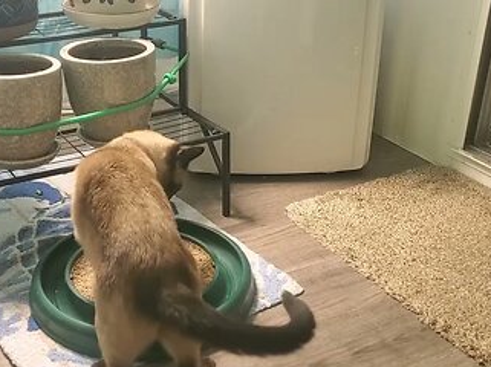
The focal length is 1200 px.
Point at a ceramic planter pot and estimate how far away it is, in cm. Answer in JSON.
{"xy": [14, 106], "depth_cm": 221.6}
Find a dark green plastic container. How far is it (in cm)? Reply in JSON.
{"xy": [81, 312], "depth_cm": 214.4}
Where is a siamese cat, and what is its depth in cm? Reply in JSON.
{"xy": [155, 268], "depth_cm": 183.8}
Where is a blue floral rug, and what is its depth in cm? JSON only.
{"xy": [13, 257], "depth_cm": 235.9}
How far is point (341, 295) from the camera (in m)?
2.270
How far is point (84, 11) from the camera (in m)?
2.360
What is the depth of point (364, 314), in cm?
221.8
